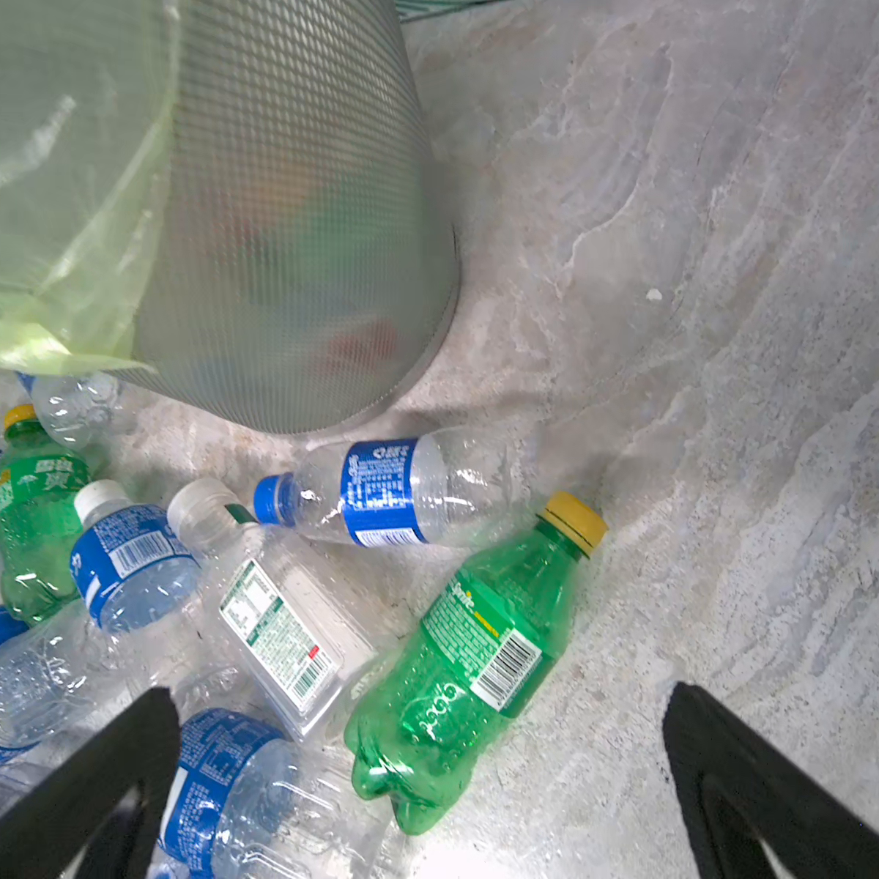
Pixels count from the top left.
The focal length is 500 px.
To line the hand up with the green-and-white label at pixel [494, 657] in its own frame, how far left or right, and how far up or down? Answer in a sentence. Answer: It's 3.6cm right and 9.2cm down in the gripper's frame.
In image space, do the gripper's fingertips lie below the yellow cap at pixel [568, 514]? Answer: Yes.
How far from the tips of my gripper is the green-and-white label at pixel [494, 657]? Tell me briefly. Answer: 13.3cm, roughly.
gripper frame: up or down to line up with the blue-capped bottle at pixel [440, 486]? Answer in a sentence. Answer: For pointing at the blue-capped bottle at pixel [440, 486], the required vertical shift in the gripper's frame is down.
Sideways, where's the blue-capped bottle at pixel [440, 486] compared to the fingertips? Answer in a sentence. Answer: It comes to 1.5cm right.
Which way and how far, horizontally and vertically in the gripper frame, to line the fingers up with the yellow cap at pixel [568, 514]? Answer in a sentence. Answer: The in-plane displacement from the gripper axis to the yellow cap at pixel [568, 514] amounts to 7.4cm right and 5.1cm down.
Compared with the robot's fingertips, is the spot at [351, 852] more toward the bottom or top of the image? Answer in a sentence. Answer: The spot at [351, 852] is closer to the bottom edge than the robot's fingertips.
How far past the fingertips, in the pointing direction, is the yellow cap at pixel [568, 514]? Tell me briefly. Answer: 13.2cm along the approach axis.
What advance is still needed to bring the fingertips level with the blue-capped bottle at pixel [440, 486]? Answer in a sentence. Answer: It's 14.9cm.
